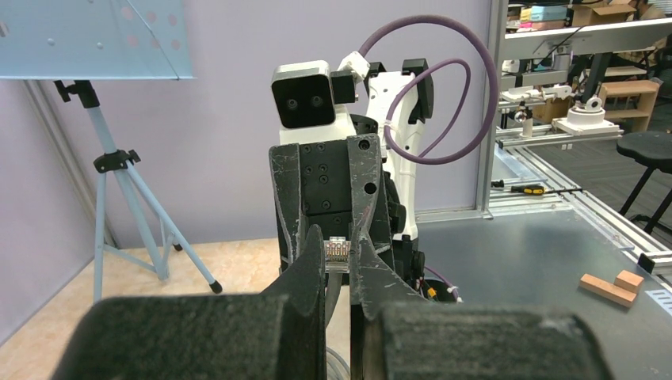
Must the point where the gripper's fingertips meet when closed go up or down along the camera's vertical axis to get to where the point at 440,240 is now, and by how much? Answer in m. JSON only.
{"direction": "down", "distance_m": 0.097}

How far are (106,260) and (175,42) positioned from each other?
1.906 ft

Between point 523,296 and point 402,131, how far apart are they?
1.307 feet

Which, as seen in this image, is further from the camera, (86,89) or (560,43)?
(560,43)

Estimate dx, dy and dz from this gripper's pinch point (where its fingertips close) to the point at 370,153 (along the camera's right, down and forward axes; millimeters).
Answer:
(19, -44, 81)

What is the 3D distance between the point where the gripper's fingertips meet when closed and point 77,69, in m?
0.572

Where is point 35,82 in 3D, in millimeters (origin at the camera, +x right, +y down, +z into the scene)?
(-688, -242, 760)

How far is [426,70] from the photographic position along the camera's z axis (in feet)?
1.537

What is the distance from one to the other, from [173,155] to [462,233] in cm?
72.8

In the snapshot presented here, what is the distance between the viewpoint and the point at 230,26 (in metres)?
0.719

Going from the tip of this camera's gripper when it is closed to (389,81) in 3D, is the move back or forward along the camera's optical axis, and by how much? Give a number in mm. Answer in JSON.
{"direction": "forward", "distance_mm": 324}

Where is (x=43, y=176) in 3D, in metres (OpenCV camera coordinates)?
(-0.695, -0.033, 0.788)

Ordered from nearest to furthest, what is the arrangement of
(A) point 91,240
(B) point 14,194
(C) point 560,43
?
1. (B) point 14,194
2. (C) point 560,43
3. (A) point 91,240

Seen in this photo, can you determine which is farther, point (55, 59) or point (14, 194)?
point (14, 194)

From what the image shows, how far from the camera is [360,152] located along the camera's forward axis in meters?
0.231

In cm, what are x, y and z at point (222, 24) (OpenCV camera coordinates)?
(-25.1, -35.1, 71.7)

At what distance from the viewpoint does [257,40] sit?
730mm

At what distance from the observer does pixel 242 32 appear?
724 mm

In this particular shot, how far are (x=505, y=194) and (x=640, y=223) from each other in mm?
1731

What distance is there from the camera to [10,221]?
0.710 m

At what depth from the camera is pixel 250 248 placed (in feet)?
2.772

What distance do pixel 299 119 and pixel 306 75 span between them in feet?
0.117

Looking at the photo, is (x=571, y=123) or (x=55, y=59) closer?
(x=55, y=59)

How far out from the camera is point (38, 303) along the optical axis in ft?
0.109

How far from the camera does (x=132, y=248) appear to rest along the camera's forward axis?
90.3 centimetres

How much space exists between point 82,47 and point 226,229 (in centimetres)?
53.5

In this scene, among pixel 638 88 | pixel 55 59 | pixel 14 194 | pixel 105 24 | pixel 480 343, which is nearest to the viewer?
pixel 480 343
